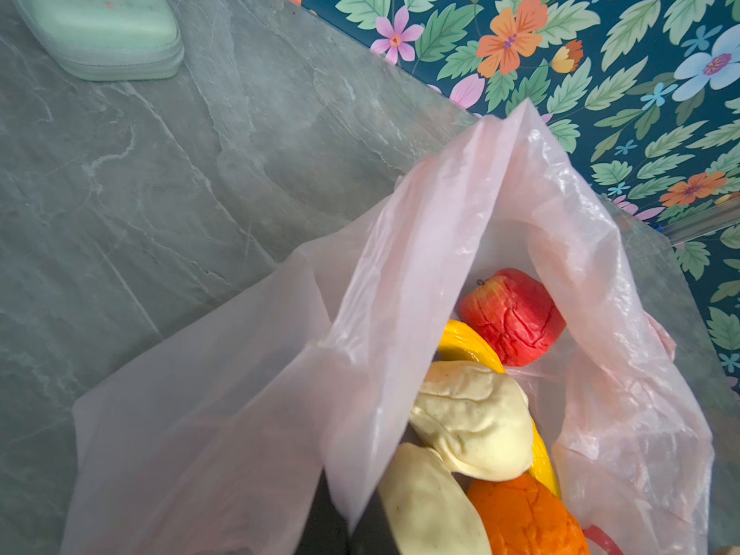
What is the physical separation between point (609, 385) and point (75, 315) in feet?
1.06

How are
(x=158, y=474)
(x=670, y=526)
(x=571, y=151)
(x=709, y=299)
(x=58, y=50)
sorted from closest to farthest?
(x=158, y=474)
(x=58, y=50)
(x=670, y=526)
(x=571, y=151)
(x=709, y=299)

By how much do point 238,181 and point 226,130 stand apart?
41 millimetres

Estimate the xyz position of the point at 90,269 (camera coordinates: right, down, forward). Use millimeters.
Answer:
(-145, -4, 152)

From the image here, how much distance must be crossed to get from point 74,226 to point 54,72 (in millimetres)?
99

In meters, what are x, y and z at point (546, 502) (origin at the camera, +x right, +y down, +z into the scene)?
(0.098, 0.118, 0.179)

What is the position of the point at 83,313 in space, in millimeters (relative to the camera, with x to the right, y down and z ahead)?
(-142, 16, 144)

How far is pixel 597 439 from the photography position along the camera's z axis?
0.23 metres

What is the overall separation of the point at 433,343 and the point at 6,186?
0.22 m

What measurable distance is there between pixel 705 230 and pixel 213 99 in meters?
0.91

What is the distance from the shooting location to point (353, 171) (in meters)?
0.28

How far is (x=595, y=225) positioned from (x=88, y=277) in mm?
267

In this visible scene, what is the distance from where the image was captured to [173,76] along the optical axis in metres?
0.21

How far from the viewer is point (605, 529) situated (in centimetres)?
20.8

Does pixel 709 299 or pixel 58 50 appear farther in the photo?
pixel 709 299

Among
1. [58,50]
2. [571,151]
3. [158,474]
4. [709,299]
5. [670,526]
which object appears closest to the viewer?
[158,474]

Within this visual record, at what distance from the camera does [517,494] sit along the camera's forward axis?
18.0 centimetres

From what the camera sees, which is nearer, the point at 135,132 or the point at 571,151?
the point at 135,132

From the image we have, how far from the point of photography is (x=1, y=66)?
16.1 centimetres

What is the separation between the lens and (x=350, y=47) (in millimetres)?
340

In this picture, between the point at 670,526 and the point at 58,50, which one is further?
the point at 670,526

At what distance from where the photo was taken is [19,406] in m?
0.12

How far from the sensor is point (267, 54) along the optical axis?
0.27 meters
